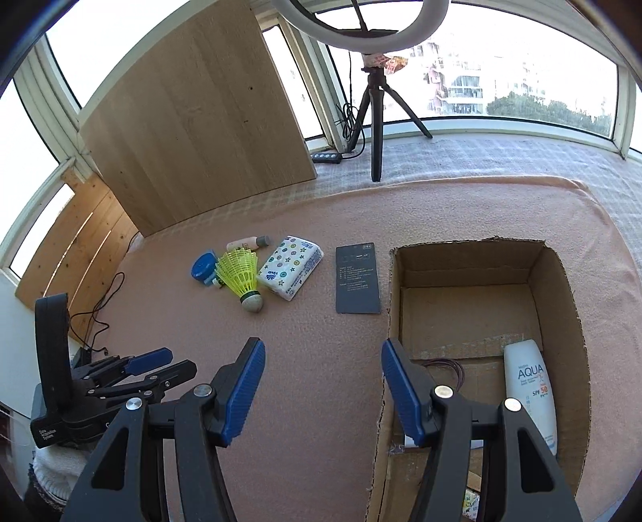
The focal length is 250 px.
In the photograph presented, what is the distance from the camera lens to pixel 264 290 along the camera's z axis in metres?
0.32

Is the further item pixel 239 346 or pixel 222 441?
pixel 239 346

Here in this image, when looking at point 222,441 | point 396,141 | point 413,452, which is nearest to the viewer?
point 222,441

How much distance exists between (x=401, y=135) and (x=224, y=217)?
0.41 m

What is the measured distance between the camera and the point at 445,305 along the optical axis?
22.7 cm

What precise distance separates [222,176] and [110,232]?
463mm

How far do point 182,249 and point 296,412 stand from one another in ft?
1.35

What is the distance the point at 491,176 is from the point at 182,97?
1.831ft

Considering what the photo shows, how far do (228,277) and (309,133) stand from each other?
1.313 ft

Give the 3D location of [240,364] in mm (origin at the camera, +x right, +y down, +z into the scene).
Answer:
(-33, 35, 93)

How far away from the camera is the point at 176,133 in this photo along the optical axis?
370mm

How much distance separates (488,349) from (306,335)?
0.627 ft

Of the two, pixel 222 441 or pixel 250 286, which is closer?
pixel 222 441

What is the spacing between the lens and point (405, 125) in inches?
17.26

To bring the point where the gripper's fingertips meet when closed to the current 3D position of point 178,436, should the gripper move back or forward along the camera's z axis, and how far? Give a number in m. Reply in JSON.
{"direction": "back", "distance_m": 0.077}

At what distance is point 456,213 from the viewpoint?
0.29 m

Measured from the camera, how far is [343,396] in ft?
0.71

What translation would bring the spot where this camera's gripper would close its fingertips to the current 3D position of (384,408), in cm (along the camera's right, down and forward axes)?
(4.0, 5.0, 1.7)

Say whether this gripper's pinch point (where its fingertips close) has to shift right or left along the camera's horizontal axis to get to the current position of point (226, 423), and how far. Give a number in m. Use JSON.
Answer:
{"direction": "left", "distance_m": 0.032}

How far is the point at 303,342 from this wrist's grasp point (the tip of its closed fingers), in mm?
140

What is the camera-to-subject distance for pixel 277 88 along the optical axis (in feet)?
1.02

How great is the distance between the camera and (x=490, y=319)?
20.3 centimetres

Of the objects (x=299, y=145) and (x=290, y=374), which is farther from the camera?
(x=299, y=145)

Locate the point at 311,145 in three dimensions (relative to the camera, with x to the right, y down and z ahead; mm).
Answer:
(-24, -297, 496)

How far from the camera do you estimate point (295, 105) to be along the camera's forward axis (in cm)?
45.0

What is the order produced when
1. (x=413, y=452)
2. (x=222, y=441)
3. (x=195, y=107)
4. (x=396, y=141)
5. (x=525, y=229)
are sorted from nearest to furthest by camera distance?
1. (x=222, y=441)
2. (x=413, y=452)
3. (x=525, y=229)
4. (x=195, y=107)
5. (x=396, y=141)

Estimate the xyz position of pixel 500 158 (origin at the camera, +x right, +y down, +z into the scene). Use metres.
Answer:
(0.332, -0.225, 0.332)
